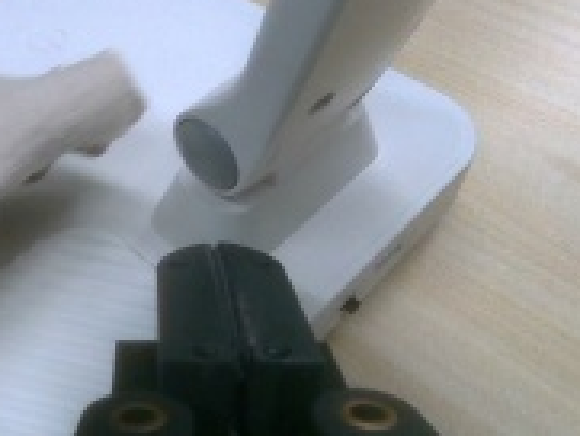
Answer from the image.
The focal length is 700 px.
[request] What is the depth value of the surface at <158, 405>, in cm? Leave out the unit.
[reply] 6.9
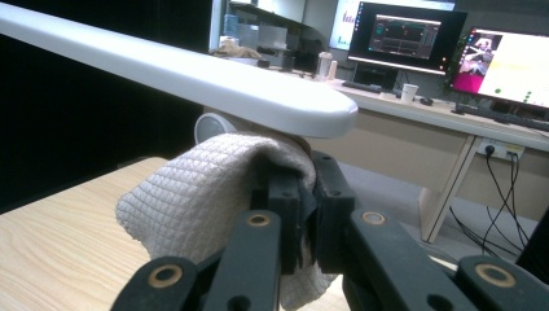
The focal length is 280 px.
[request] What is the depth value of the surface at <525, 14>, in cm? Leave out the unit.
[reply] 469.6
